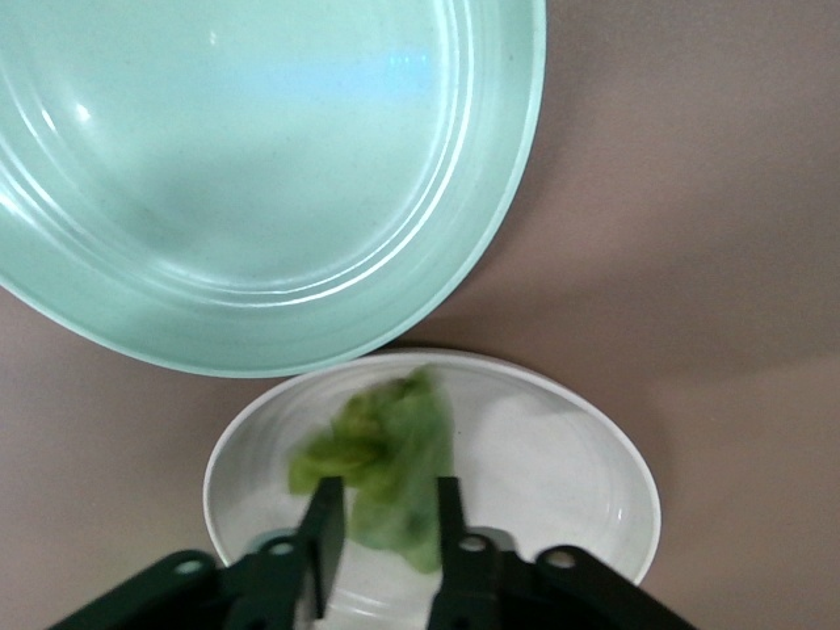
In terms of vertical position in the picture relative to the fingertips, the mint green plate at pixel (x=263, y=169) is further up.
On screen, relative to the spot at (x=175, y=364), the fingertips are lower.
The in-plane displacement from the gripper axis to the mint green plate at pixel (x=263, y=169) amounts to 4.0 cm to the left and 10.6 cm up.
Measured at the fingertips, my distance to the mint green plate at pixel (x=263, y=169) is 11.4 cm.
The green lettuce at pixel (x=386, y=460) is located 2.5 cm from the end effector's fingertips.
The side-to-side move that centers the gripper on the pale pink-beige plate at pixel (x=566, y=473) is 7.0 cm to the right.
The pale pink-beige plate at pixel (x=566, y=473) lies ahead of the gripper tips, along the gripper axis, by 4.4 cm.
